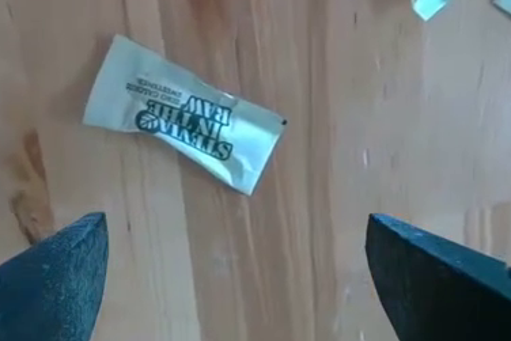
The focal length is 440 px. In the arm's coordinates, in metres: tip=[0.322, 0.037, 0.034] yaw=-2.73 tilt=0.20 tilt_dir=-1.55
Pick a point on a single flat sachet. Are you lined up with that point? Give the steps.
Single flat sachet: at (182, 113)
Spot straight below the gripper: (223, 188)
Gap right in the picture: about -0.014 m
Gap up in the picture: about 0.026 m
Picture right, in the arm's axes = (cos(yaw), sin(yaw)) = (cos(-2.73), sin(-2.73)) = (-0.916, -0.400)
Picture up, in the arm's axes = (-sin(yaw), cos(yaw)) = (0.400, -0.916)
Move = gap right * picture right + gap up * picture up = -0.014 * (-0.916, -0.400) + 0.026 * (0.400, -0.916) = (0.023, -0.018) m
New position = tip + move = (0.322, 0.037) + (0.023, -0.018) = (0.345, 0.019) m
Distance to move = sqrt(0.023^2 + (-0.018)^2) = 0.029 m
Lined up (within 0.02 m)? 0.029 >= 0.02, so no
